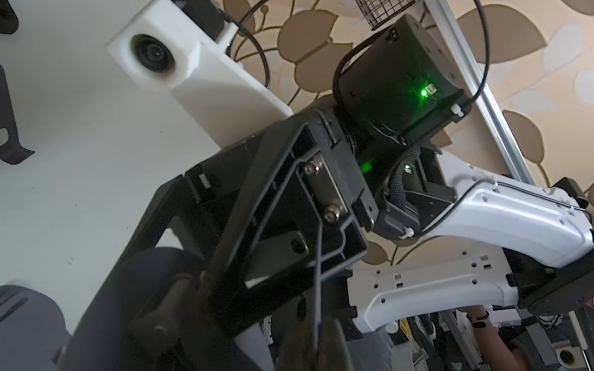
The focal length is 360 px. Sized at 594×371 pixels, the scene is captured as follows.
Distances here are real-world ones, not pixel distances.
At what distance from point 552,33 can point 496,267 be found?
396 millimetres

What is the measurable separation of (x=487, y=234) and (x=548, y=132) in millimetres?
423

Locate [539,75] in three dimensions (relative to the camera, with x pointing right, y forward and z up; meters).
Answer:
(0.421, 0.590, 0.180)

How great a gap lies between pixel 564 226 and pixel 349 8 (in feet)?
1.596

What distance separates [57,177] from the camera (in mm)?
391

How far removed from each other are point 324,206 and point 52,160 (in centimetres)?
35.5

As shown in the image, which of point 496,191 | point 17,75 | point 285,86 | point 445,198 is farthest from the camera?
point 285,86

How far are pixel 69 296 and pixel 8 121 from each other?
159 mm

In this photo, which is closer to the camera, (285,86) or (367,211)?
(367,211)

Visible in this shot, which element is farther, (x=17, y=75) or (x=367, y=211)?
(x=17, y=75)

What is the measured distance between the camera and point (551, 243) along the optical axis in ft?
1.155

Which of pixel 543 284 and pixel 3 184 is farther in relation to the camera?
pixel 543 284

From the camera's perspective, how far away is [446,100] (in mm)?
222

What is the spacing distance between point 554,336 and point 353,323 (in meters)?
0.553

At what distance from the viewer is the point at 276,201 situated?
14.6 centimetres

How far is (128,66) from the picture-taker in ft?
0.569

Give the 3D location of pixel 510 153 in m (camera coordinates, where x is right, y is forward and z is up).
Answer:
(0.387, 0.635, 0.056)

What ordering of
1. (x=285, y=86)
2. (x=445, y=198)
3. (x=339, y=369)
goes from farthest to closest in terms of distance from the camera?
1. (x=285, y=86)
2. (x=445, y=198)
3. (x=339, y=369)

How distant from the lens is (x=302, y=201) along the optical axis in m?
0.157

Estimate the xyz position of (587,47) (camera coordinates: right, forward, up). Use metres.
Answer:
(0.480, 0.551, 0.214)

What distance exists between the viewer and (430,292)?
1.499 feet

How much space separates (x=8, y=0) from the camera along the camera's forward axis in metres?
0.405

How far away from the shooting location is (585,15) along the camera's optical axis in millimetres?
533
